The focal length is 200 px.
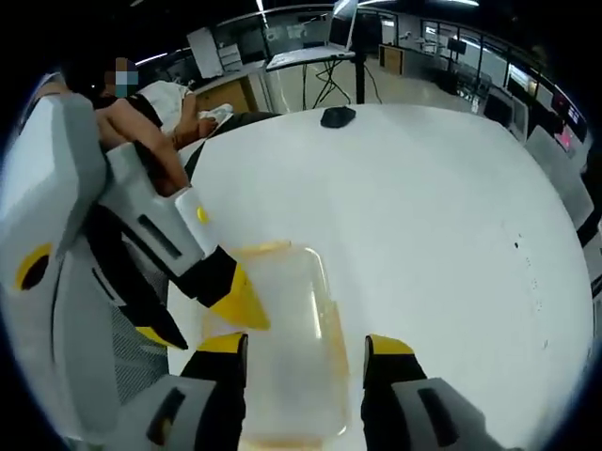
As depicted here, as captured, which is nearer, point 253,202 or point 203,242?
point 203,242

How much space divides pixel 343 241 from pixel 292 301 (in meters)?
0.098

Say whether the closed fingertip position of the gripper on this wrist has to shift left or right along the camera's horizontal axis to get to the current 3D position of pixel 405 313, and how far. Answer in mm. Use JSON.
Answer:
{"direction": "right", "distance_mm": 108}

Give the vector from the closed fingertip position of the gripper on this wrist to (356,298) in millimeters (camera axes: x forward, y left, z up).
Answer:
(84, -51, -13)

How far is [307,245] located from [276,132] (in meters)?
0.305

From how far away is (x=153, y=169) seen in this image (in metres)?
0.068

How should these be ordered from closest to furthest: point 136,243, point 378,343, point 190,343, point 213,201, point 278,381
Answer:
1. point 136,243
2. point 378,343
3. point 278,381
4. point 190,343
5. point 213,201

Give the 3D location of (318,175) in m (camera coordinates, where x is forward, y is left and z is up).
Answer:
(0.316, -0.028, 0.104)

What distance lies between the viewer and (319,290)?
0.732 ft

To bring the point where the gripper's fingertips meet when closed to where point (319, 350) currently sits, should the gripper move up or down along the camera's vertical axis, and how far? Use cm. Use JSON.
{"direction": "down", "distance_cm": 6.6}

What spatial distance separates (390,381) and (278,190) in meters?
0.296

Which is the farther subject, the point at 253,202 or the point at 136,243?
the point at 253,202

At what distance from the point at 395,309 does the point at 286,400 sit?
160 mm

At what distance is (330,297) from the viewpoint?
0.713 ft

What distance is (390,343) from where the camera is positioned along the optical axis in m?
0.086

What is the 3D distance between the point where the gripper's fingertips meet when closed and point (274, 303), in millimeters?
107

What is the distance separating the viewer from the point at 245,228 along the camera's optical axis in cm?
28.3

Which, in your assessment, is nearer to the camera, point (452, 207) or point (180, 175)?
point (180, 175)

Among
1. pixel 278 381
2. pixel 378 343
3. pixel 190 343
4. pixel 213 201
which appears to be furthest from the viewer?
pixel 213 201

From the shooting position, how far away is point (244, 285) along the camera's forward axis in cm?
10.0

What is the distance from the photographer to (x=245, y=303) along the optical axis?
10.0cm

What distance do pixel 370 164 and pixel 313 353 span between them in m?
0.301

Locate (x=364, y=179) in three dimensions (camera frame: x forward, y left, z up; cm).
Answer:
(29.8, -10.1, 9.4)

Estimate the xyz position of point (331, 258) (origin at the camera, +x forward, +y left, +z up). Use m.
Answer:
(0.240, -0.037, -0.025)

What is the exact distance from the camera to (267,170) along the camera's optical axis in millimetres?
342

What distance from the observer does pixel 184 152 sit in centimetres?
65.1

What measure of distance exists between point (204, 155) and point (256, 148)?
0.149 metres
